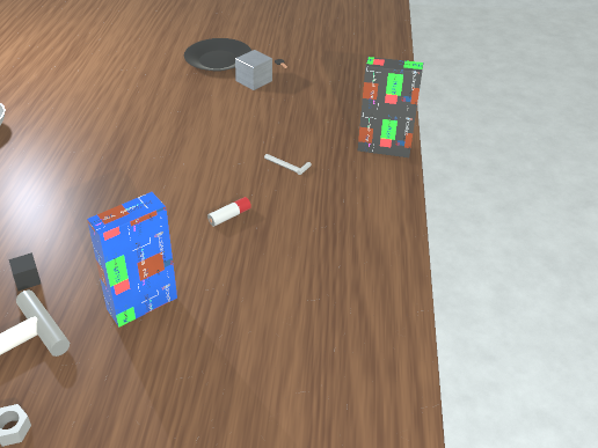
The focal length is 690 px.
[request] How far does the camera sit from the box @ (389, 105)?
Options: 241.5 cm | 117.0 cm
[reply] 117.0 cm
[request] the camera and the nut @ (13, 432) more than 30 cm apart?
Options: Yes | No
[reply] Yes
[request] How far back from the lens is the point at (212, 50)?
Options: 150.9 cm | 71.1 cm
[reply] 150.9 cm
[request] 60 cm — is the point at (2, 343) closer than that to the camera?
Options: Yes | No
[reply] No
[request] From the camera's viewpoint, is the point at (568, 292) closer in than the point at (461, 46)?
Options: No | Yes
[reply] Yes
